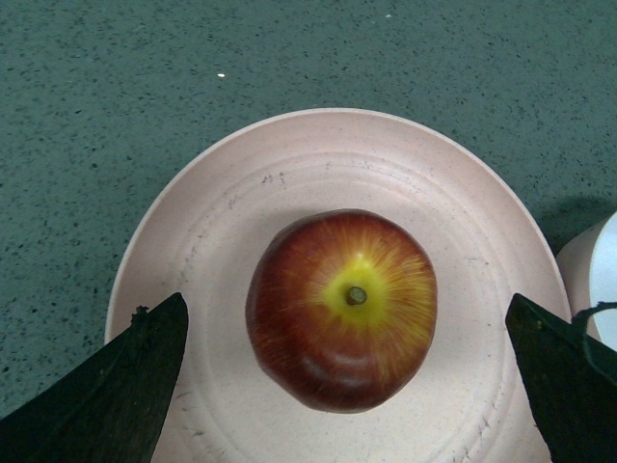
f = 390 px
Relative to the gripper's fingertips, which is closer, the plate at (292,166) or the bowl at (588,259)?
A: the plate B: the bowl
A
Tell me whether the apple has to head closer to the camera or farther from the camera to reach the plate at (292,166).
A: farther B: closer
A
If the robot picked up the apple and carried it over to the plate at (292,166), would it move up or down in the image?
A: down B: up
B
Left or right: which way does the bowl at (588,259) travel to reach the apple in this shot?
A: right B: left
B
